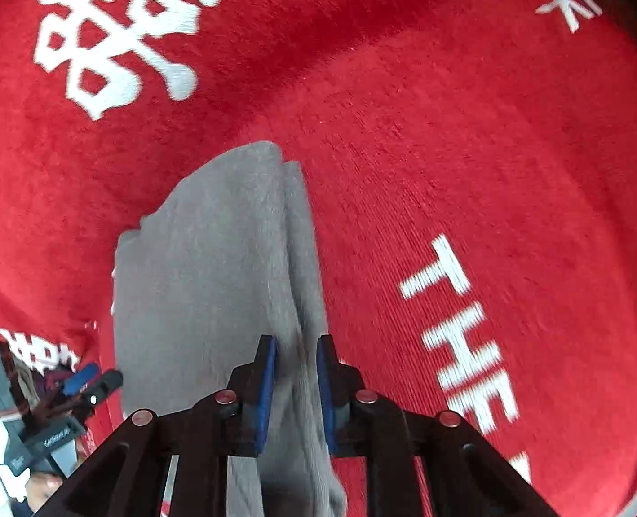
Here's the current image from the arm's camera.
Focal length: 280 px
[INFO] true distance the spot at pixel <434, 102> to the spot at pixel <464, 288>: 0.144m
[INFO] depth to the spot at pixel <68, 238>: 0.234m
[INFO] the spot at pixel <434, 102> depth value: 0.180m
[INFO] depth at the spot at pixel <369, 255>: 0.182m
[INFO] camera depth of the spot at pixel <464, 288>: 0.147m
